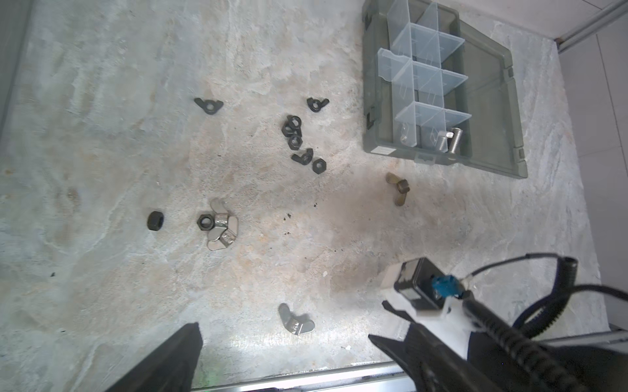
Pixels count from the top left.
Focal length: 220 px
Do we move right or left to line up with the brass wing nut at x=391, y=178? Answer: Right.
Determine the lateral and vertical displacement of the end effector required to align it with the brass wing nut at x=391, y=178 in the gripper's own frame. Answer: 6.4 in to the right, 1.9 in down.
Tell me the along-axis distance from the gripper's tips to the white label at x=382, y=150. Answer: Roughly 12.7 in.
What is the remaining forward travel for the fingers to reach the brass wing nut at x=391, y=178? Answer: Roughly 12.4 in.
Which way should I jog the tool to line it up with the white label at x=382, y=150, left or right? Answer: Right.
